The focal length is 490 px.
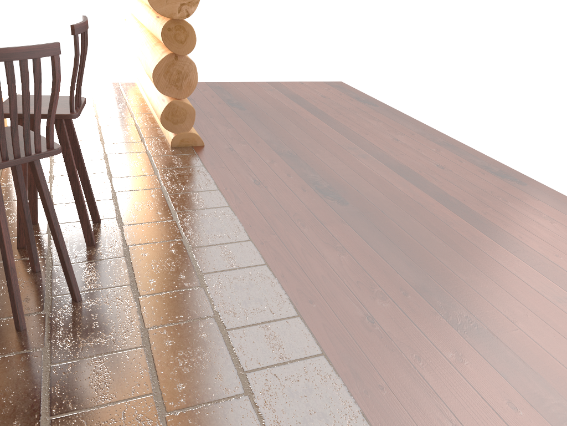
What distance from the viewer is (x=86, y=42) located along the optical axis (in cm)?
269

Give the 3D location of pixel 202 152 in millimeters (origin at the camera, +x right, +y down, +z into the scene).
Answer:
(-771, -580, 4699)

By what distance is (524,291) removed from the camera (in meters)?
3.05

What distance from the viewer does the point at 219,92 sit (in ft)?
22.1

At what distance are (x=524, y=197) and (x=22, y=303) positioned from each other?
399 centimetres

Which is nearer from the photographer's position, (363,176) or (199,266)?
(199,266)

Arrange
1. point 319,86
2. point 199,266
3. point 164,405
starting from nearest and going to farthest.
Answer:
point 164,405, point 199,266, point 319,86

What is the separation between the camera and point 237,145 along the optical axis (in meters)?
4.94

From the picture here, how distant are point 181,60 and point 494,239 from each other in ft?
9.95

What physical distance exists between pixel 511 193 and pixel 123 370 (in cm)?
367

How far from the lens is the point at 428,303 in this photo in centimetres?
286

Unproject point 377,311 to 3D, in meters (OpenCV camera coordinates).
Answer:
(0.53, 0.55, 2.75)

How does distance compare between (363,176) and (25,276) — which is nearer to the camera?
(25,276)

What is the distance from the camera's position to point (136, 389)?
6.98 feet

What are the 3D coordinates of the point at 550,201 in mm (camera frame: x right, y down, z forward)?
(2357, -100, 4341)

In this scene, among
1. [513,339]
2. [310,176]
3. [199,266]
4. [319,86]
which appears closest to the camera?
[513,339]

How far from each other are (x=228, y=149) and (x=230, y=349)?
2769mm

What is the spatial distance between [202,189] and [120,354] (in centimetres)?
188

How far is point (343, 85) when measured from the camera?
25.6 ft

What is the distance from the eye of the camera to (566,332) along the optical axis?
2727 mm

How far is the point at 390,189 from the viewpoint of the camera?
427 cm

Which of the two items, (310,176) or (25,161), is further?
(310,176)

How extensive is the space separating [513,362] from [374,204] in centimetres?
177
